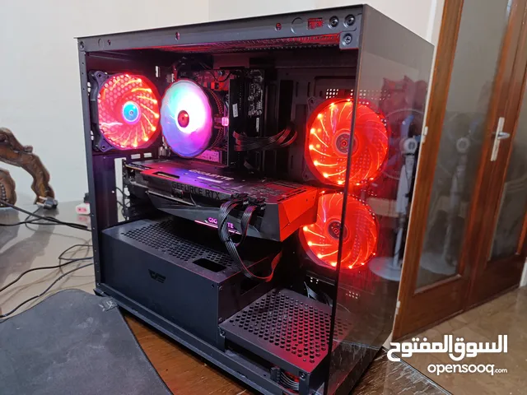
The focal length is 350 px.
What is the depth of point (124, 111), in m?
0.563
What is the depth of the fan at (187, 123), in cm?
57.4
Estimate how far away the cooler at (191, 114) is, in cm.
57.4
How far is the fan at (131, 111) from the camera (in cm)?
57.6
